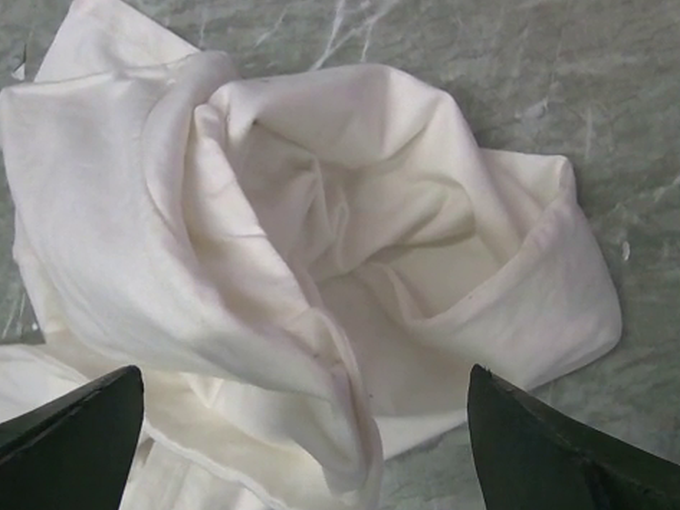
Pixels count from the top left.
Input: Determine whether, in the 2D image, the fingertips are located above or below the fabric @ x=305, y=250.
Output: below
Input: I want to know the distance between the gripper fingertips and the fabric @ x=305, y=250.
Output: 4.8 in
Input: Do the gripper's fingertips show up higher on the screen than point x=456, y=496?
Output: yes
